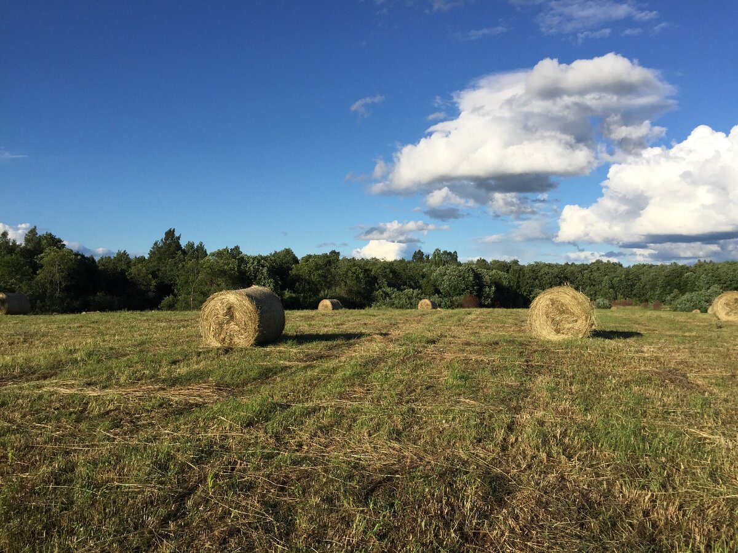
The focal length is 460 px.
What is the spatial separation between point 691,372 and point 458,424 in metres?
7.23

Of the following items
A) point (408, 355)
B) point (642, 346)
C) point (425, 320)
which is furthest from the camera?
point (425, 320)

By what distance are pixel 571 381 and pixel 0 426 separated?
28.6 ft

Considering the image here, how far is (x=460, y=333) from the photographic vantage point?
16625 mm

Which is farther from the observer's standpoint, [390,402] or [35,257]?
[35,257]

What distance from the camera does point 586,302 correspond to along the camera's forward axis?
49.4ft

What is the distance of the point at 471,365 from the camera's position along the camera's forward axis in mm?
9844

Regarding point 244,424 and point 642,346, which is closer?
point 244,424

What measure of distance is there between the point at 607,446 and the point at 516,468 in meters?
1.34

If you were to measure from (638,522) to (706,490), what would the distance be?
1.09 metres

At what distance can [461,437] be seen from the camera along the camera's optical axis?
530 cm

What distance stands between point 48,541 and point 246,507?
1361 mm

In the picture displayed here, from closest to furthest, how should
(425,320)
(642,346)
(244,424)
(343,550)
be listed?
(343,550) → (244,424) → (642,346) → (425,320)

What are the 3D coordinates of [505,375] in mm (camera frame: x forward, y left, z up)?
(8898, -2650, -1920)

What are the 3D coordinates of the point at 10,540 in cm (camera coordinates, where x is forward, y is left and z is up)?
(324, 253, -187)

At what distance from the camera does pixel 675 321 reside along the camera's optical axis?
25.9 meters

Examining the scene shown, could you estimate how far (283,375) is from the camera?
28.5 ft

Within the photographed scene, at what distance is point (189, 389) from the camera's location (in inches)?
294

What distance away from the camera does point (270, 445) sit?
5.03 meters

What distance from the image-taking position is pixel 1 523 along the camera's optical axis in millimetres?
3453

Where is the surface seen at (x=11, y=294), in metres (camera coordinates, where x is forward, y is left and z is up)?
(26.55, 20.76, -1.05)

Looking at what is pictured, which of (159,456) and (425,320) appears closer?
(159,456)

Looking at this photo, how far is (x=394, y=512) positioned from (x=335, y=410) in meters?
2.70
